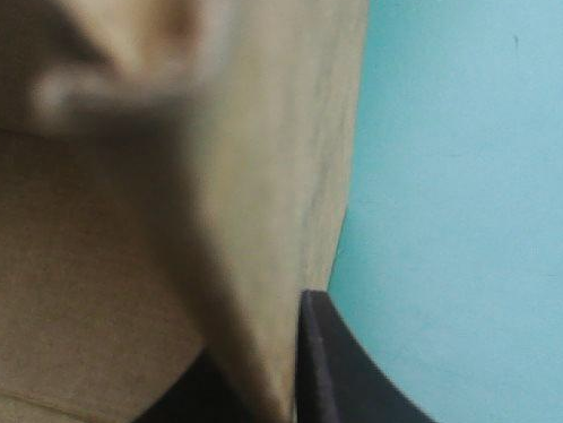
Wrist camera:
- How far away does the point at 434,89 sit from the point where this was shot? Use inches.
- 9.2 in
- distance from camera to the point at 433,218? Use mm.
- 213 mm
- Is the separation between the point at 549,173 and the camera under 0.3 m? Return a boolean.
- true
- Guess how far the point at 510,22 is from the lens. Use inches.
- 9.6 in
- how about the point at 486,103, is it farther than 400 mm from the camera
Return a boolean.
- false
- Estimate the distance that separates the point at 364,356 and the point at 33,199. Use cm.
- 18.4 cm
